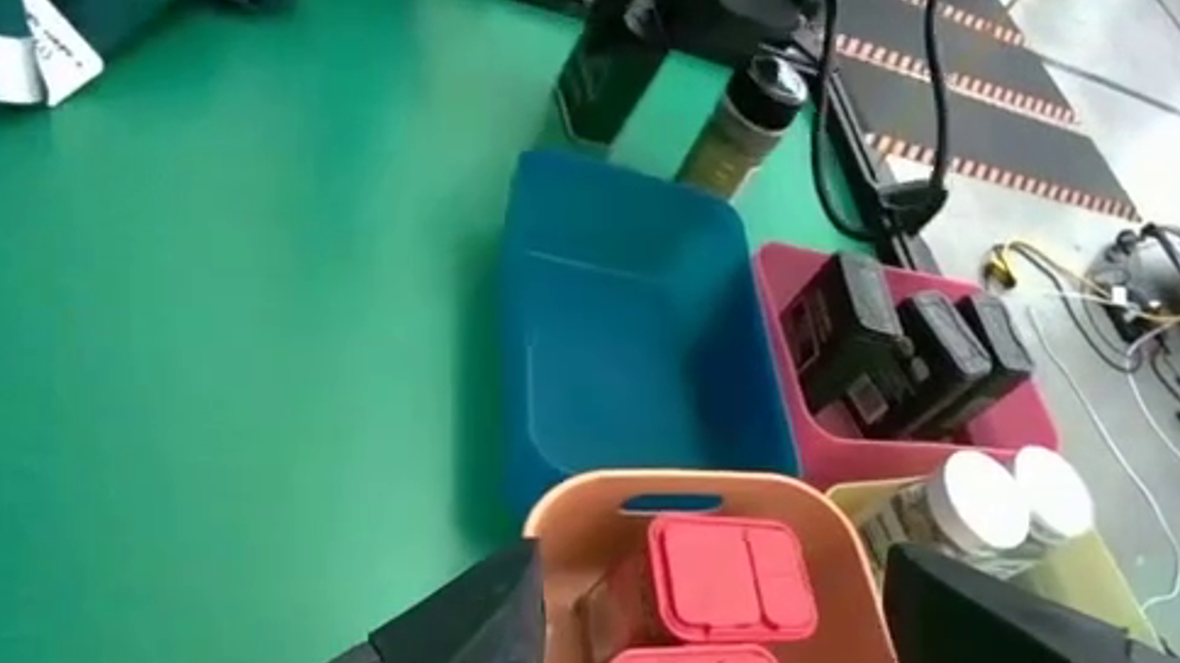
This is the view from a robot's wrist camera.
> Who is nearer to the camera, the pink tray or the black lid @ [769, 91]?
The pink tray is the nearer one.
> How wide is the black lid @ [769, 91], so I know how far to open the claw (inches)?
Best guess: 1.7 inches.
